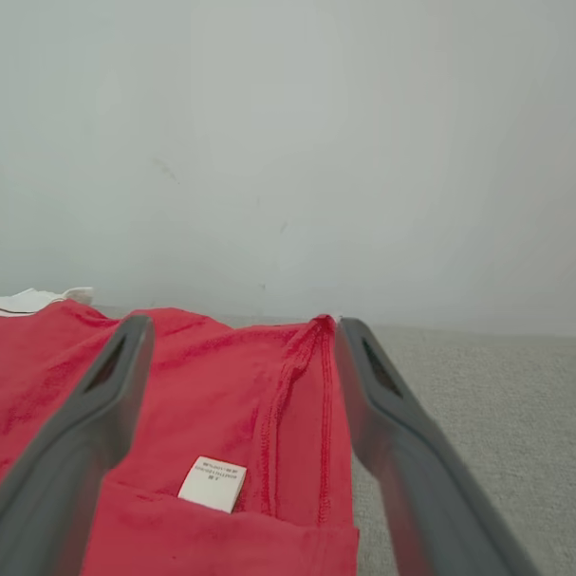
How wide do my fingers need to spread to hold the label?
0.027 m
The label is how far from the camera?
0.227 m
